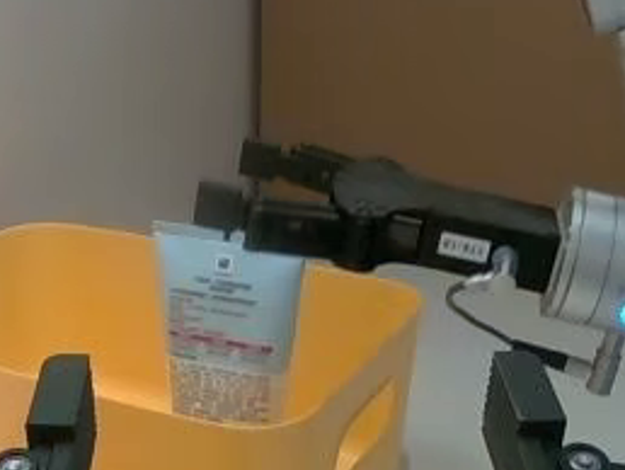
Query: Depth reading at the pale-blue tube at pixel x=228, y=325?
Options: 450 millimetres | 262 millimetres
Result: 450 millimetres
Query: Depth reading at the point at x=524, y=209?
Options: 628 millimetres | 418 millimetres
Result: 418 millimetres
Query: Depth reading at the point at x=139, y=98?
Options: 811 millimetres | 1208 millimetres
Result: 811 millimetres
